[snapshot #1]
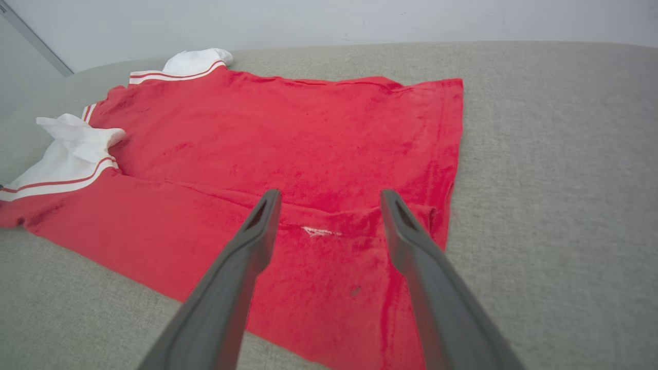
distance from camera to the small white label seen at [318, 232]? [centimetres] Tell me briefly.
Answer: Looks like 16.8 centimetres.
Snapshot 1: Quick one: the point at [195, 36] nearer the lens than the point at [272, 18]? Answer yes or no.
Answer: no
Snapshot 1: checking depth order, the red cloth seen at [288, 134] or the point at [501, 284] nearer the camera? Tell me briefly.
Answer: The point at [501, 284] is nearer the lens.
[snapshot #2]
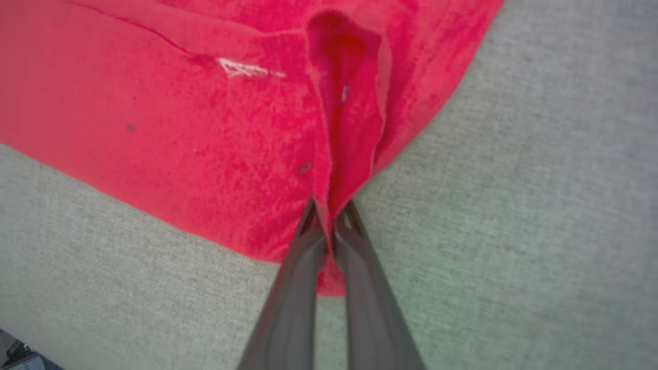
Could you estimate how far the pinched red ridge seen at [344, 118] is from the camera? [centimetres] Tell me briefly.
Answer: That's 9.2 centimetres.
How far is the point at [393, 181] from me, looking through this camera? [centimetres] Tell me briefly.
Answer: Approximately 9.6 centimetres.
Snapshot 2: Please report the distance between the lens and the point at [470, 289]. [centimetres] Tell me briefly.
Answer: Looks like 9.5 centimetres.
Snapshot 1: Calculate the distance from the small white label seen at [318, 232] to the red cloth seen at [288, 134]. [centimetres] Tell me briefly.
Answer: Looks like 10.6 centimetres.
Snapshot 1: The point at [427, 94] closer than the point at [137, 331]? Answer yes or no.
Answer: no
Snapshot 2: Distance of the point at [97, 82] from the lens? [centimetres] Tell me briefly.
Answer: The point at [97, 82] sits about 10.6 centimetres away.
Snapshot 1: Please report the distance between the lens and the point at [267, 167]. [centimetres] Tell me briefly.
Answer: Depth: 21.4 centimetres.
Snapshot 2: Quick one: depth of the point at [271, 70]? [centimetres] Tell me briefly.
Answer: 9.6 centimetres, roughly.
